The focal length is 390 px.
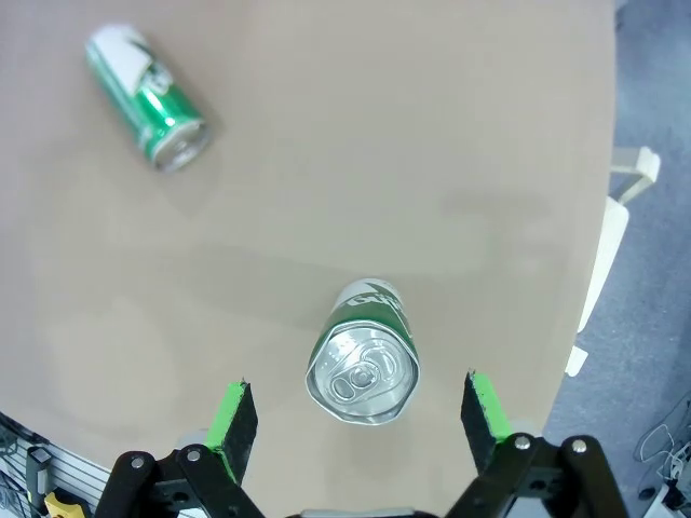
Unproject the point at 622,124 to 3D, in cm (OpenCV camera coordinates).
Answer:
(96.0, -47.5, 105.9)

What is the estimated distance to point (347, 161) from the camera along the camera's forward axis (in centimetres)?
29.4

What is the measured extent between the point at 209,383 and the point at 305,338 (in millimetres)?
100

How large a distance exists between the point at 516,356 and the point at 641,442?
1559 mm

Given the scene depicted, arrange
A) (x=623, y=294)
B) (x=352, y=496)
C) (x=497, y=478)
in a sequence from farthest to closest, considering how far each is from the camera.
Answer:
(x=623, y=294)
(x=352, y=496)
(x=497, y=478)

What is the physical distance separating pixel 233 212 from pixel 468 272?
19.2 centimetres

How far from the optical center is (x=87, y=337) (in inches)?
13.07

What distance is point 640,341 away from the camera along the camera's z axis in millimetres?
1131

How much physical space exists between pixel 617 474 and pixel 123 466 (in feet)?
6.09

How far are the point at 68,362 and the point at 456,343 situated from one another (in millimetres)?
389

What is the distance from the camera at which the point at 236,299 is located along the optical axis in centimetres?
31.4

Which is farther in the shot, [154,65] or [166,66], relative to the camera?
[166,66]

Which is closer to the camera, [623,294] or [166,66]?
[166,66]

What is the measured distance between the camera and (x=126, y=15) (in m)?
0.29

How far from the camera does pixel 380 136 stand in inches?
11.40

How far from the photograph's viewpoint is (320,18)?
11.01 inches

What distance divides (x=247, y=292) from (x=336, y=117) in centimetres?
15.6

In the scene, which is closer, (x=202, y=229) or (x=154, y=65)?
(x=154, y=65)

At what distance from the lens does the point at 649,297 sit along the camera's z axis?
1110mm

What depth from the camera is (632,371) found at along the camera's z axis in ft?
3.76

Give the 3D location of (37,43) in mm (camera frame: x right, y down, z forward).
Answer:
(-353, -251, 298)

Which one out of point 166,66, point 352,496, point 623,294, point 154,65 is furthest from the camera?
point 623,294

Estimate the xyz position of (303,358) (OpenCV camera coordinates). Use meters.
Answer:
(-0.033, 0.080, 0.316)
